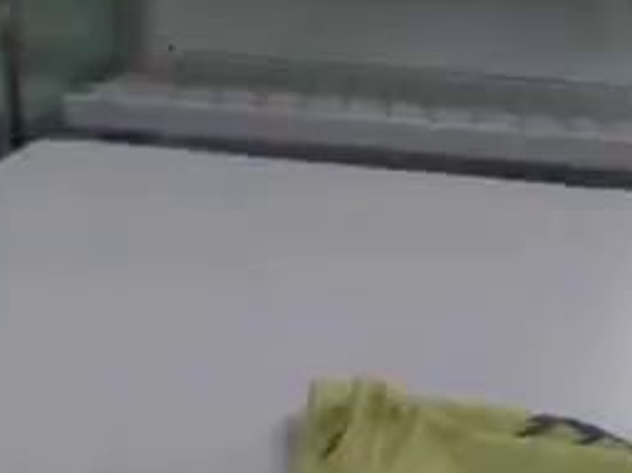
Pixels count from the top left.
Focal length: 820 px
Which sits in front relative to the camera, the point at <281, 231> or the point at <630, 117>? The point at <281, 231>.
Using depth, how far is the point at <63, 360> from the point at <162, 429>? Roughly 61 mm.
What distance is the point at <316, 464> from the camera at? Roughly 243 mm.
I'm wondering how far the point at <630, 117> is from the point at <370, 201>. Roughly 782 mm.
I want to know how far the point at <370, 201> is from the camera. Roughly 517 mm.
